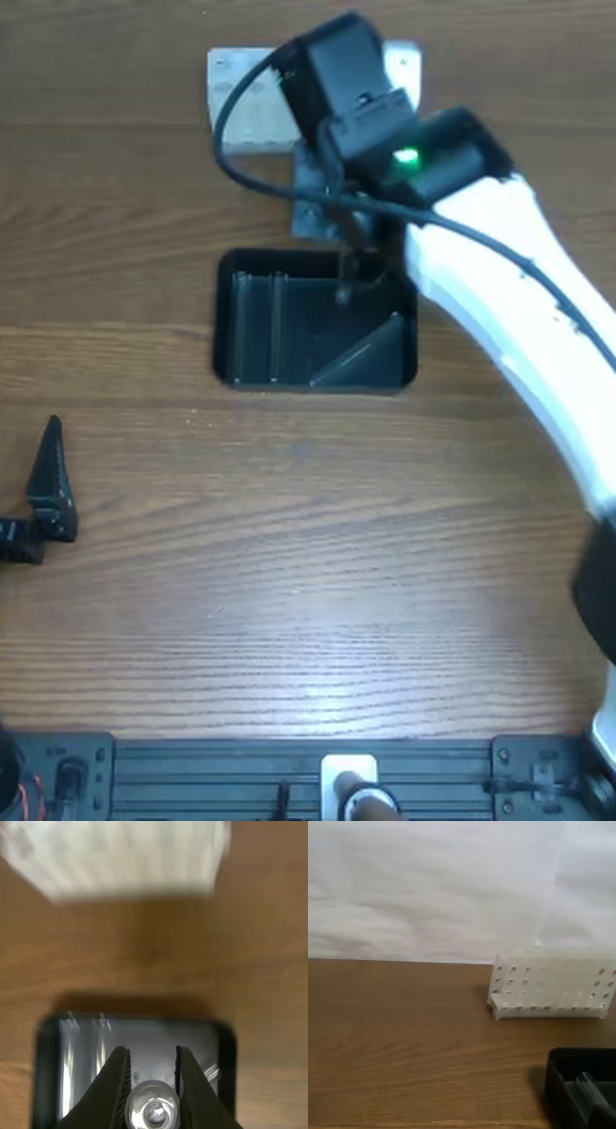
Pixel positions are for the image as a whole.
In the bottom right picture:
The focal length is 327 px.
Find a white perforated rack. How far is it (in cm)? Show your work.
Position in the image: (552, 981)
Opposite edges: (555, 950), (556, 1016)
Size in the image = sqrt((556 - 555)**2 + (1016 - 950)**2) = 66 px
Physical size ~ 10.0 cm
Depth = focal length * physical size / size in the image = 327 * 10.0 / 66 = 49.5 cm
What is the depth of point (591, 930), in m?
0.63
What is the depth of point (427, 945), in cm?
62.6
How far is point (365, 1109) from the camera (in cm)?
31.8
